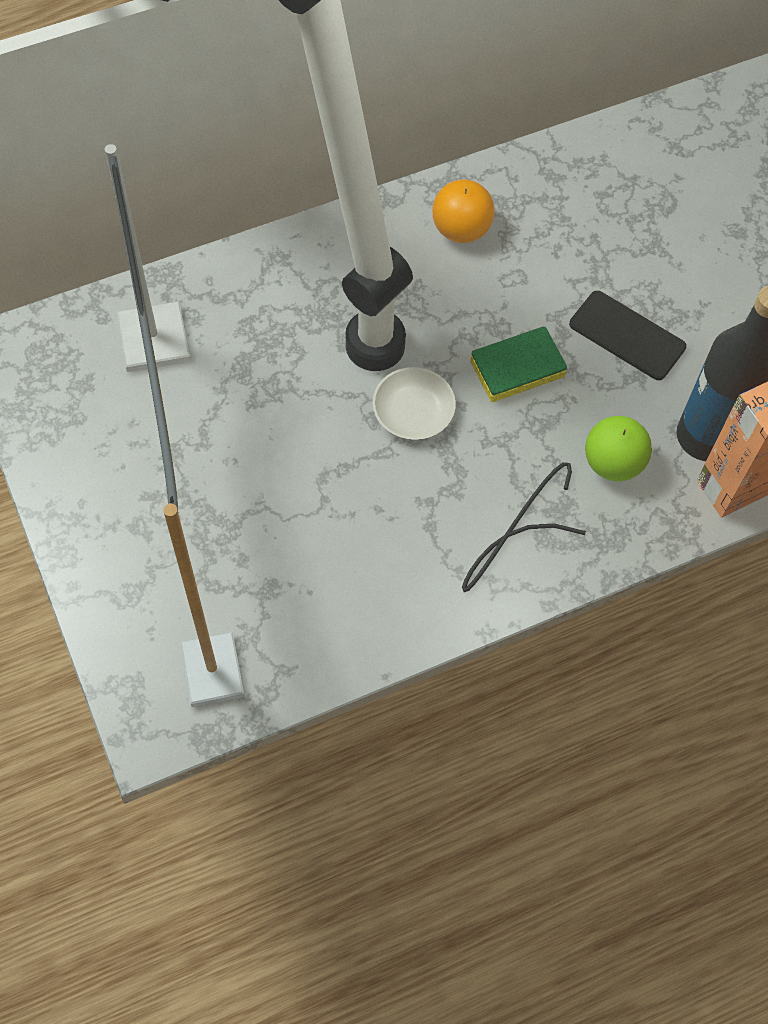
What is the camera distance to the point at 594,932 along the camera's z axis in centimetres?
233.2

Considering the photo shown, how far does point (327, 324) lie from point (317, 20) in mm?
523

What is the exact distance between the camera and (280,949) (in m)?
2.309

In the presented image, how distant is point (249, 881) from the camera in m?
2.354

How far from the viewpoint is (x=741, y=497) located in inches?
65.82

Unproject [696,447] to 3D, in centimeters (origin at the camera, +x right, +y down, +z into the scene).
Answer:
(38.0, -7.8, 171.9)

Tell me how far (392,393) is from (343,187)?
0.320 m

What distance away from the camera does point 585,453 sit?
170.3 centimetres

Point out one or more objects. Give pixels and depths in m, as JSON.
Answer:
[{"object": "bowl", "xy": [414, 403], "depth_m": 1.760}]

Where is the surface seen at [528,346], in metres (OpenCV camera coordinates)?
(0.182, -0.208, 1.776)

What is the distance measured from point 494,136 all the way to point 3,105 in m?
0.777

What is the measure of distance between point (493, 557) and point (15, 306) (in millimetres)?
814

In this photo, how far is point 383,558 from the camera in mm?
1673

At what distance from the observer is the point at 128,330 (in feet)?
5.850

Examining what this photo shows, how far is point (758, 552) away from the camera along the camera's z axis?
103.74 inches

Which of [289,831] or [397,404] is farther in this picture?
[289,831]

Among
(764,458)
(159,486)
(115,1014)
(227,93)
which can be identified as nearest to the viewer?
(764,458)

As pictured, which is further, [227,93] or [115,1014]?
[115,1014]
